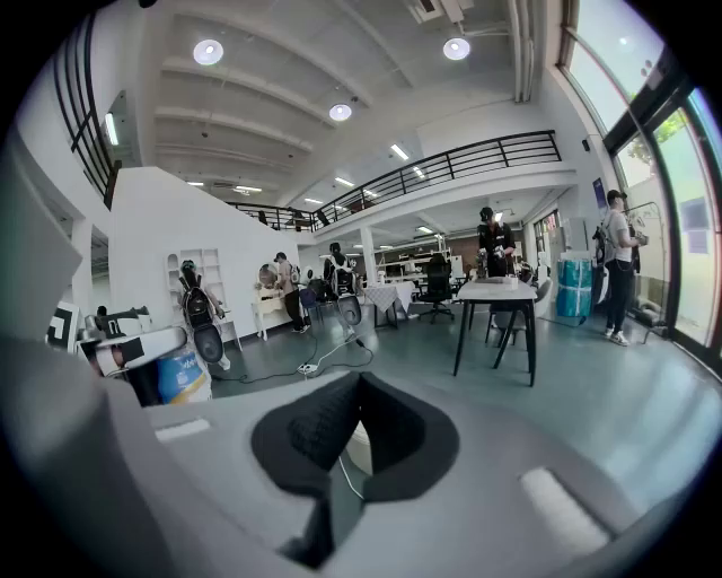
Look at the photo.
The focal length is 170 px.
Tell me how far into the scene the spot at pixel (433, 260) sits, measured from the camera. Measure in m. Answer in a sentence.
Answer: Along the camera's viewing axis, the spot at pixel (433, 260) is 3.31 metres out.
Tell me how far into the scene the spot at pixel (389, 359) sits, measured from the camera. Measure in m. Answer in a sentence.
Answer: Along the camera's viewing axis, the spot at pixel (389, 359) is 1.87 metres out.
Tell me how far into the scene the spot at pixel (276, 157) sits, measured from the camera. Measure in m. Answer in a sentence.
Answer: Along the camera's viewing axis, the spot at pixel (276, 157) is 5.37 metres out.
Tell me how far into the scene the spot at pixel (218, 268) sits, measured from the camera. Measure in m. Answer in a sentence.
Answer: Along the camera's viewing axis, the spot at pixel (218, 268) is 2.59 metres out.
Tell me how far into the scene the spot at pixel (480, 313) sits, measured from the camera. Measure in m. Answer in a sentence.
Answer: Along the camera's viewing axis, the spot at pixel (480, 313) is 2.84 metres out.
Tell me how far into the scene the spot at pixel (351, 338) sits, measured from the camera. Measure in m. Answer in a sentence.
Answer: Along the camera's viewing axis, the spot at pixel (351, 338) is 2.69 metres out.
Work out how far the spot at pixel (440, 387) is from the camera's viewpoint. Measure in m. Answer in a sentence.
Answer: From the viewpoint of this photo, the spot at pixel (440, 387) is 1.24 metres away.
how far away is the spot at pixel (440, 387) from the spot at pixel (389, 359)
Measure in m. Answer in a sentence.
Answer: The Euclidean distance from the spot at pixel (389, 359) to the spot at pixel (440, 387) measures 0.71 metres.
